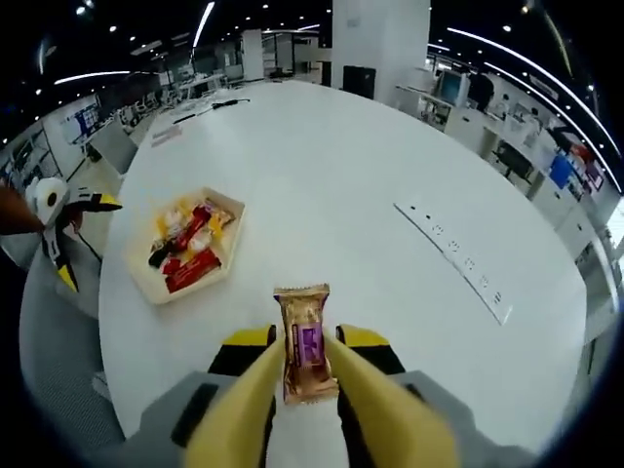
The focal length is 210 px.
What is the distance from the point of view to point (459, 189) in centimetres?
39.8

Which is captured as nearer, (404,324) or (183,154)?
(404,324)

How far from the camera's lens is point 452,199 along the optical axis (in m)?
0.37

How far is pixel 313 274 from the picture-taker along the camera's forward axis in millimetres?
265

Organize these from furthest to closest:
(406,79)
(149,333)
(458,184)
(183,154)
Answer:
(406,79), (183,154), (458,184), (149,333)

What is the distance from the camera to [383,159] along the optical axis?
459 mm

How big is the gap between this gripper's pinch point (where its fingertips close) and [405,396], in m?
0.09

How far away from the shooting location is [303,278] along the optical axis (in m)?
0.26

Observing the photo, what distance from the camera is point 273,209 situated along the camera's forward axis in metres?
0.34

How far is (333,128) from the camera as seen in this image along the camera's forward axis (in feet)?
1.90

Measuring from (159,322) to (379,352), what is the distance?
0.911 ft

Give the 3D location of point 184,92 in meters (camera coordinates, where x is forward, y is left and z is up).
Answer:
(3.406, 3.035, 3.537)

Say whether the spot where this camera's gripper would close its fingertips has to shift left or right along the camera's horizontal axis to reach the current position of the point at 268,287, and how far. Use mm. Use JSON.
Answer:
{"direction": "left", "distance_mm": 62}

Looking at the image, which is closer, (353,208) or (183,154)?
(353,208)

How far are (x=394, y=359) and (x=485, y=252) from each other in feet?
1.19

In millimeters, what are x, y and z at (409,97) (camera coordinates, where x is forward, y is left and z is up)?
(2107, -1396, 1913)

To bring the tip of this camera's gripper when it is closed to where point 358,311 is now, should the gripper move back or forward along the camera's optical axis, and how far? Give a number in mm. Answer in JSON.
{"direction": "forward", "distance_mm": 104}

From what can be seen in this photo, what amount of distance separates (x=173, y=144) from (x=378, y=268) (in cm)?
76.3

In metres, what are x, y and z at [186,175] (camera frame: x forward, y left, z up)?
(0.423, 0.298, 0.148)

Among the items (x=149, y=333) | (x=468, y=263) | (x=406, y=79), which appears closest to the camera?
(x=149, y=333)

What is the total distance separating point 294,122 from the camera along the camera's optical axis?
61.5cm

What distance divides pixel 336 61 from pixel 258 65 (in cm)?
361.8

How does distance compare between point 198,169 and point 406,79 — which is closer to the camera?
point 198,169

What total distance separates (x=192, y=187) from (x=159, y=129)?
2.587 feet

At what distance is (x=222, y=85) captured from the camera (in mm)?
3884

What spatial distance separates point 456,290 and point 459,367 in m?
0.12

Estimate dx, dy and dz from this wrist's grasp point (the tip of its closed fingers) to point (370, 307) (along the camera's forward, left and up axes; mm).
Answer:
(106, -65, -32)
